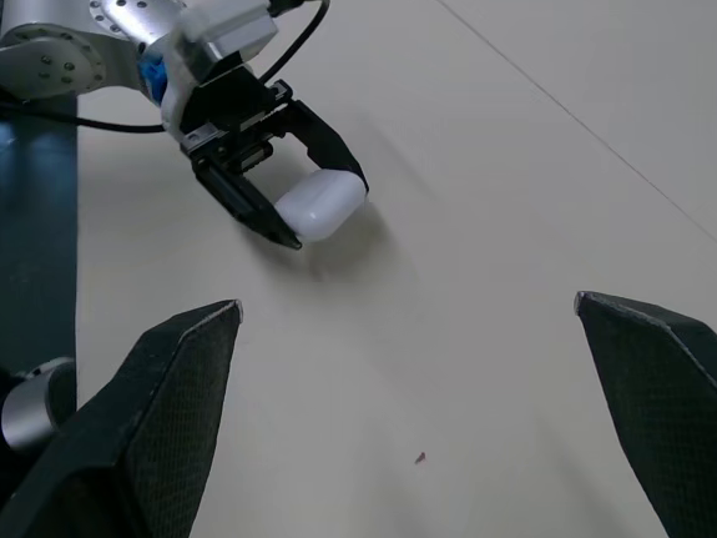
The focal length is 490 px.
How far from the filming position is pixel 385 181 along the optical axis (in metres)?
0.344

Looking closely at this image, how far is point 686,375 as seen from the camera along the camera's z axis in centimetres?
6.7

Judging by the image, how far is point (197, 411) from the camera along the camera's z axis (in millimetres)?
77

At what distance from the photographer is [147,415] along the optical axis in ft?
0.202

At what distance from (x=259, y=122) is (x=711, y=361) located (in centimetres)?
27.4

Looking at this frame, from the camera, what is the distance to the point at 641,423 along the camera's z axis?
0.077 m

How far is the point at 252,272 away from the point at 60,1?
0.641 ft

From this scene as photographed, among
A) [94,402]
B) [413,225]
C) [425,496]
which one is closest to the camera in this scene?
[94,402]

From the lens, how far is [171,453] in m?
0.068

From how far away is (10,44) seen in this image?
285 millimetres

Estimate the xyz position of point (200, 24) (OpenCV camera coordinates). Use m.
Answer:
(-0.072, -0.111, 0.219)

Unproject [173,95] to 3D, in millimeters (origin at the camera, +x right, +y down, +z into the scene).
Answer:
(-102, -96, 268)

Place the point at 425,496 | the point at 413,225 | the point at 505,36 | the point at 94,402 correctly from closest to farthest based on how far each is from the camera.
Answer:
the point at 94,402, the point at 425,496, the point at 413,225, the point at 505,36

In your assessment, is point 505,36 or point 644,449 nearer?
point 644,449

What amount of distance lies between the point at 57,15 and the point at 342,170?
0.616ft

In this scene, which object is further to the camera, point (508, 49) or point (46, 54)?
point (508, 49)

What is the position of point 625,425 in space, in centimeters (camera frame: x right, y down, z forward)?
(4.7, 2.7, 8.3)

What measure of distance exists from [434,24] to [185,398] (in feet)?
1.581

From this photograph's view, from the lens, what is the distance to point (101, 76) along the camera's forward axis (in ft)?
1.010

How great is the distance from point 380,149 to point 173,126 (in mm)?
150

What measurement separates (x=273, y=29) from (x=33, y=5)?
0.161m

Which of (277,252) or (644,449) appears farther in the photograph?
(277,252)

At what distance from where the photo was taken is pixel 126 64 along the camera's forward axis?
300 millimetres
